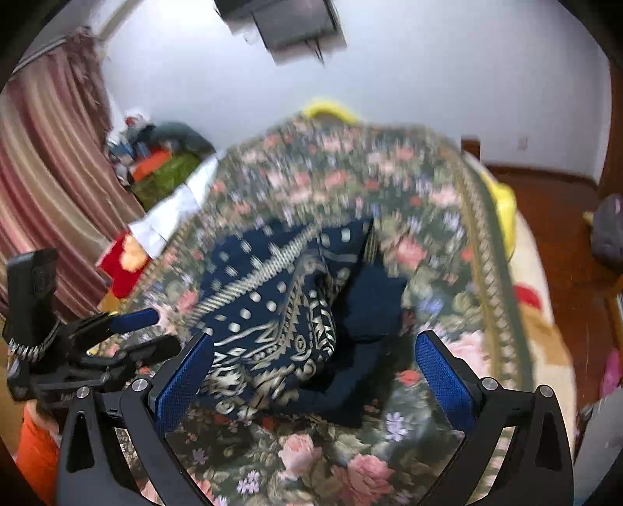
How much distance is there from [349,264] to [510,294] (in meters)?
0.215

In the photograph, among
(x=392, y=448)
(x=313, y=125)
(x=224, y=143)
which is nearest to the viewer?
(x=392, y=448)

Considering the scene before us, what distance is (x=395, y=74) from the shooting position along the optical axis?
3.098ft

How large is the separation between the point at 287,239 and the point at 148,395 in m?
0.193

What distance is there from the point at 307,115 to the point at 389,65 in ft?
1.917

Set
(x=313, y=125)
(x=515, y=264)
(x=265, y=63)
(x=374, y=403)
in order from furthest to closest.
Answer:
(x=265, y=63), (x=313, y=125), (x=515, y=264), (x=374, y=403)

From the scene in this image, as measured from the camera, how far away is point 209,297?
230 mm

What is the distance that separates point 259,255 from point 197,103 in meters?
1.666

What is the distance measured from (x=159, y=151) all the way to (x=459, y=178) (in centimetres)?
172.2

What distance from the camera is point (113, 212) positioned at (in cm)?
132.9

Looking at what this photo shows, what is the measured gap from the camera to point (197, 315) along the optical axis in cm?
22.5

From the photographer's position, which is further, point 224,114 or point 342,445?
point 224,114

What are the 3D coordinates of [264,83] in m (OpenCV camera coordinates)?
(-0.295, -1.075, 1.122)

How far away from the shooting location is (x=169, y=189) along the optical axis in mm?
1361

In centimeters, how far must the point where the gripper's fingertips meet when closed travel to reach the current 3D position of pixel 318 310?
4.6

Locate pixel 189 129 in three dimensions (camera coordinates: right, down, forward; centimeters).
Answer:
(-86.9, -93.1, 132.2)

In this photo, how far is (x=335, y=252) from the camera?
0.214 m

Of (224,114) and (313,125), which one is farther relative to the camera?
(224,114)

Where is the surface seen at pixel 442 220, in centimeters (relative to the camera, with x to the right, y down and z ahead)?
(19.6, -6.4, 32.5)

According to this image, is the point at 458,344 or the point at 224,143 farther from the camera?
the point at 224,143

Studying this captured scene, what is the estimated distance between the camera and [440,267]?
282 mm

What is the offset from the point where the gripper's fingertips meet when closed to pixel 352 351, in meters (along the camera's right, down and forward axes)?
(0.037, 0.051, 0.092)

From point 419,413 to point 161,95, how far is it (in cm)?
209.4

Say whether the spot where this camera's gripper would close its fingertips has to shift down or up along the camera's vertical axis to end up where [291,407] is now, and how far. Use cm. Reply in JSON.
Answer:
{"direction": "down", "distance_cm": 9.0}

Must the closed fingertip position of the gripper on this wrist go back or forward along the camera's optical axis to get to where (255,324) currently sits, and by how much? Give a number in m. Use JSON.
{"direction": "forward", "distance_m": 0.073}

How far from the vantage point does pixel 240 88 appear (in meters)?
1.156

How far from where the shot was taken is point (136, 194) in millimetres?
1392
